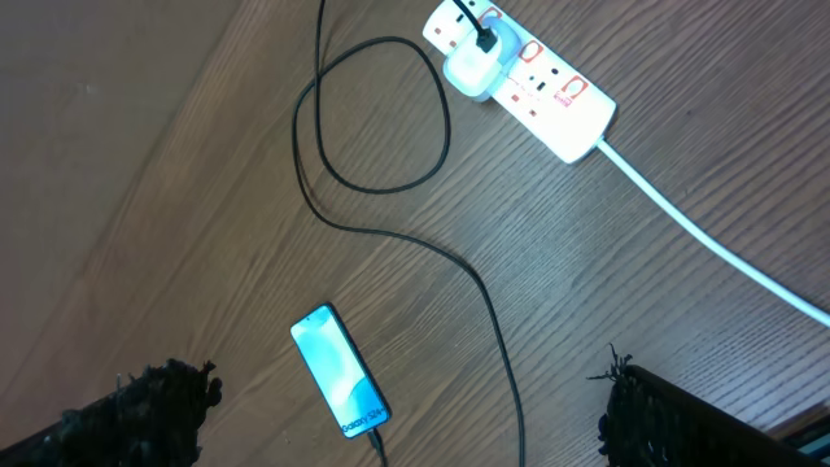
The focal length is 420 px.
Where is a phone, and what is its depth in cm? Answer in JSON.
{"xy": [327, 348], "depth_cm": 52.4}
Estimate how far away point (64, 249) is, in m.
0.70
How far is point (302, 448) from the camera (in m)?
0.56
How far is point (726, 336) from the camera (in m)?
0.36
